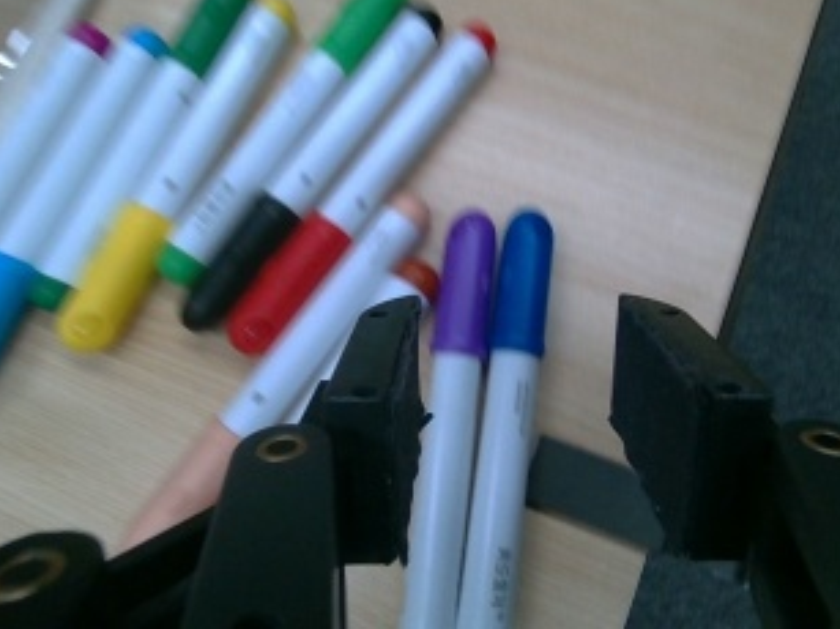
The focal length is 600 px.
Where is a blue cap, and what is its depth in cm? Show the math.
Location: (526, 255)
Endpoints: (516, 350), (529, 211)
Size in pixels = sqrt((529 - 516)^2 + (350 - 211)^2) = 140 px
Actual size: about 4.5 cm
Distance = focal length * actual size / size in pixels = 600 * 4.5 / 140 = 19.3 cm
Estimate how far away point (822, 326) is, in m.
0.87
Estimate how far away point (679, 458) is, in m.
0.08
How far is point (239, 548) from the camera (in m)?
0.05
